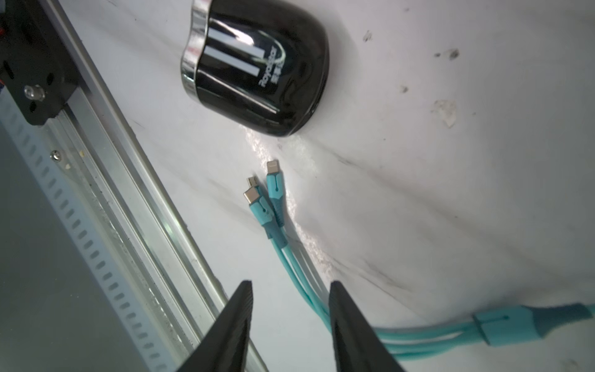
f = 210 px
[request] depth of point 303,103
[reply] roughly 0.098m
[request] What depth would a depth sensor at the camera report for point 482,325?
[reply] roughly 0.108m
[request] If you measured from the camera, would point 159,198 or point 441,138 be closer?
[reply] point 441,138
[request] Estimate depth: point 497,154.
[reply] roughly 0.097m
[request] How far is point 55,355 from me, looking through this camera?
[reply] roughly 0.266m
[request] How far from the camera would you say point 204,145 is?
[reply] roughly 0.141m
